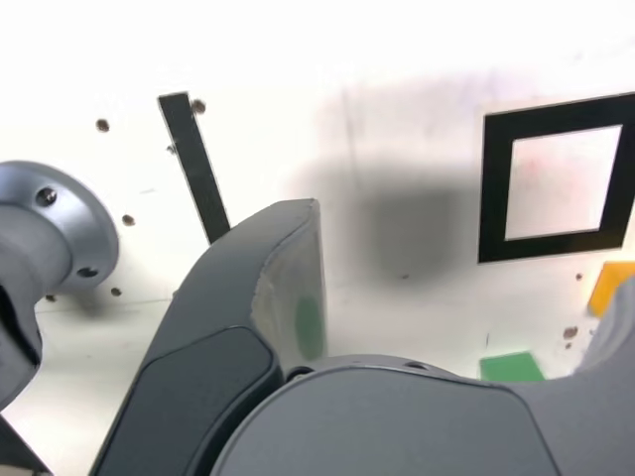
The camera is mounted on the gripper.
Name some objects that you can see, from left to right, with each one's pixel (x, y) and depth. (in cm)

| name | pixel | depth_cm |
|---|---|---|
| green block | [519, 367] | 31.5 |
| yellow block | [612, 274] | 27.6 |

